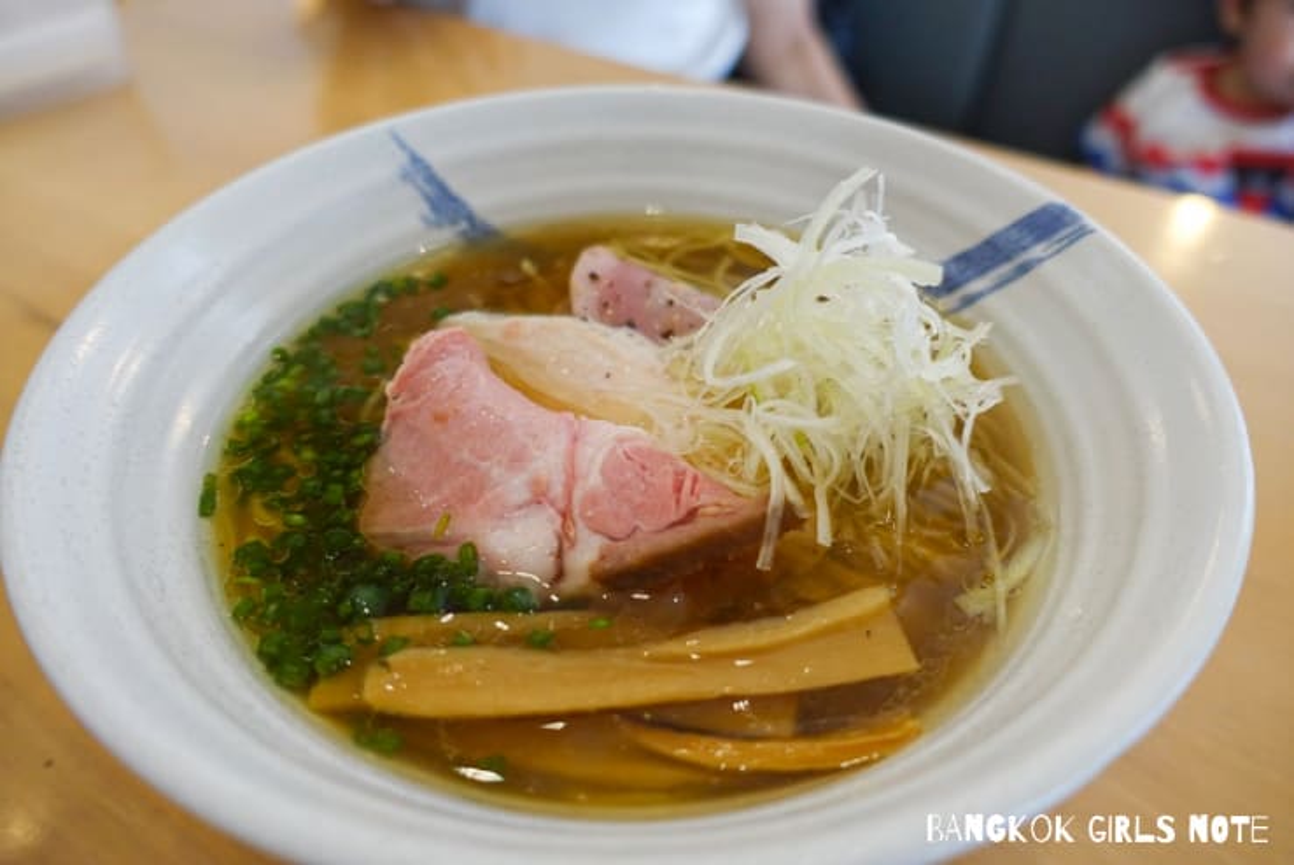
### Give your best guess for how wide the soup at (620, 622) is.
6 inches.

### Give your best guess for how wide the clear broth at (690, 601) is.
6 inches.

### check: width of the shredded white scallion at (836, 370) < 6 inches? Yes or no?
Yes.

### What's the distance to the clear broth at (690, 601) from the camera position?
10 inches.

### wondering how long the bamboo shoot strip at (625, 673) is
4 inches.

